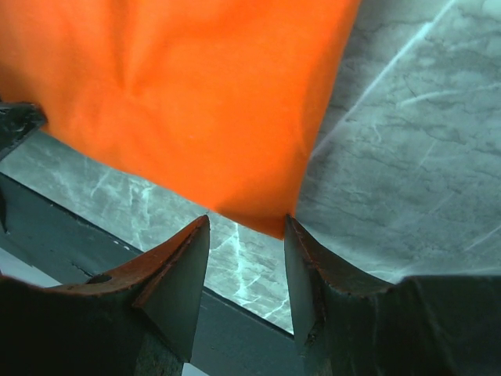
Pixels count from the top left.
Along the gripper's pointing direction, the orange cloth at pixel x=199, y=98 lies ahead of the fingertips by 35 millimeters.
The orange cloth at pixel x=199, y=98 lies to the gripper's left.
